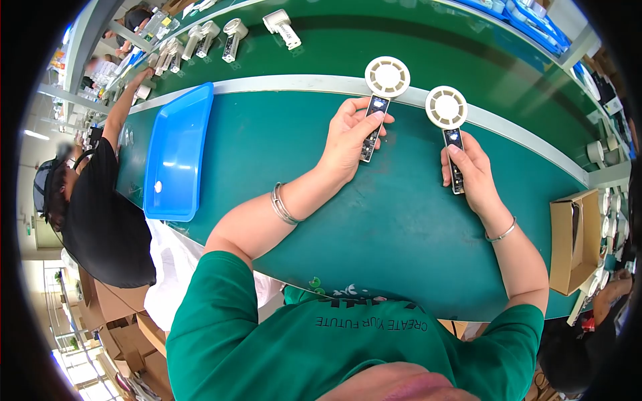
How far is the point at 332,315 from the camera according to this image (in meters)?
0.223

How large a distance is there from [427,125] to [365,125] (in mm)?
139

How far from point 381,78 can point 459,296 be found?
0.363 m

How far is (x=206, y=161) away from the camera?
38.6 centimetres

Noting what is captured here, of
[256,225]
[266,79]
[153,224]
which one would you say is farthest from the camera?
[153,224]

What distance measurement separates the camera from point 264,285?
802 mm

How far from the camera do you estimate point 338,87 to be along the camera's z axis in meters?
0.334

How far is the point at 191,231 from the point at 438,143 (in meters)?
0.532

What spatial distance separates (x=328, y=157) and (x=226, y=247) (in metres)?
0.197

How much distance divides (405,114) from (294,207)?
0.236 metres

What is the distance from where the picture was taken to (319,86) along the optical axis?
1.133ft

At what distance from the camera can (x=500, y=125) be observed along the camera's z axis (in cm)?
26.8

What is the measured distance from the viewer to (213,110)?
1.292 ft

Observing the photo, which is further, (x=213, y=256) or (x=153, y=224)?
(x=153, y=224)

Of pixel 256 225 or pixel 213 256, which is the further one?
pixel 256 225

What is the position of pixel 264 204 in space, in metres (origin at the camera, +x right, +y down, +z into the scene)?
(-0.098, 0.002, 0.289)

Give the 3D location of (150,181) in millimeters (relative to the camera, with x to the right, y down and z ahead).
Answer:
(-527, -62, 417)

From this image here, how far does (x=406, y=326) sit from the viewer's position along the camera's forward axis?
210 mm

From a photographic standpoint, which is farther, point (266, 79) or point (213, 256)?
point (266, 79)

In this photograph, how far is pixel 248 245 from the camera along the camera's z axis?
0.937 feet

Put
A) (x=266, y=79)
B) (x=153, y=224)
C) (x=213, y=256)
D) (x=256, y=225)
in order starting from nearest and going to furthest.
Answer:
(x=213, y=256) → (x=256, y=225) → (x=266, y=79) → (x=153, y=224)

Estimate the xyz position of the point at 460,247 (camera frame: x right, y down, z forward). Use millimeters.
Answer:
(209, 74, 283)

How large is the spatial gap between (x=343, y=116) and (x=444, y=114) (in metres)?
0.138
